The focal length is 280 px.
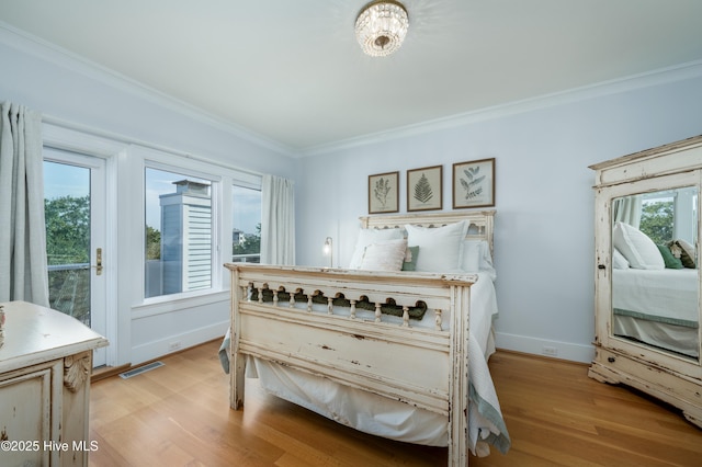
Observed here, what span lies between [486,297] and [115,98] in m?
3.35

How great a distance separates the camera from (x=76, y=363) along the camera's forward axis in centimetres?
79

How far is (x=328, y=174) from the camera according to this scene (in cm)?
395

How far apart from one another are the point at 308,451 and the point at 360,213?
105 inches

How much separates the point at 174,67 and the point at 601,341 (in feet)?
13.2

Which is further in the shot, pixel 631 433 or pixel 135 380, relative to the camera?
pixel 135 380

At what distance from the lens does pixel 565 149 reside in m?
2.57

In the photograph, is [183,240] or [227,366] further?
[183,240]

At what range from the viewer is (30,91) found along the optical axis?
1.91m

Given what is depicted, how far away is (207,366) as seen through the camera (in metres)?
2.40

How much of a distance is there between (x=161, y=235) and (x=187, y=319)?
2.94ft

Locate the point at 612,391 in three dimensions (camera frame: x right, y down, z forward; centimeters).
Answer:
(191, 116, 202)

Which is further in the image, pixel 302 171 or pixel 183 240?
pixel 302 171

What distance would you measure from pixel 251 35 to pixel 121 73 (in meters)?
1.29

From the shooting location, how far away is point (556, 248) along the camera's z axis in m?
2.58

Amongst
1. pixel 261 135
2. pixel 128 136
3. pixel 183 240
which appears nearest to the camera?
pixel 128 136

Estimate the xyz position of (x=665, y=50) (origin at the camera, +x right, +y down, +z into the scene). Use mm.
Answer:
(2263, -1315, 1990)

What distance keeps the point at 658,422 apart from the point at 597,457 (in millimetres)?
668

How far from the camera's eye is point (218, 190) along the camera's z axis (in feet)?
10.6

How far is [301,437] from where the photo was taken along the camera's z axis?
1.53 meters

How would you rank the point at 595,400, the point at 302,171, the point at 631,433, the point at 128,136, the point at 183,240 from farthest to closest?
the point at 302,171 → the point at 183,240 → the point at 128,136 → the point at 595,400 → the point at 631,433

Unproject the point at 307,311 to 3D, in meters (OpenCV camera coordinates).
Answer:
(-0.24, 0.44, 1.54)

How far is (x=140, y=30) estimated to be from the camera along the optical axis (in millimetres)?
1805
